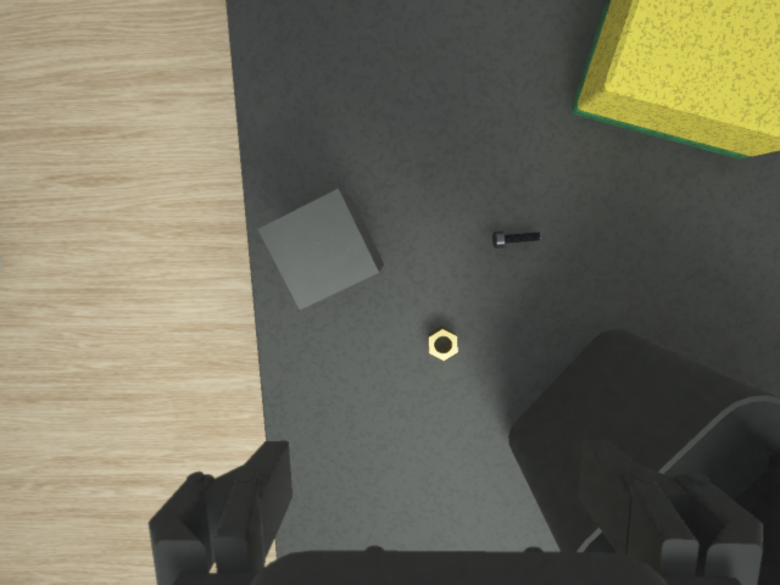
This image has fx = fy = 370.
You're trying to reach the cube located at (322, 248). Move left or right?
left
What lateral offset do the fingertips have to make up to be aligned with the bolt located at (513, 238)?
50 mm to the right
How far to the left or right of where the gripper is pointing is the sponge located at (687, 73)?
111 mm to the right
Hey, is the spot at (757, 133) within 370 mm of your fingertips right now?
yes
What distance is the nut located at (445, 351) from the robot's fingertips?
90 mm
